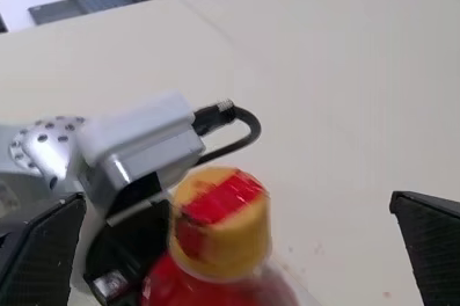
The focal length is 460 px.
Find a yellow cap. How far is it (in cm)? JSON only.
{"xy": [221, 238], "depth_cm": 12.2}
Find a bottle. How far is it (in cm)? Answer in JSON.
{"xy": [216, 300], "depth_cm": 13.9}
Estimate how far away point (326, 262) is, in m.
0.343
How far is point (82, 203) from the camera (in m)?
0.104
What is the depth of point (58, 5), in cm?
106.9
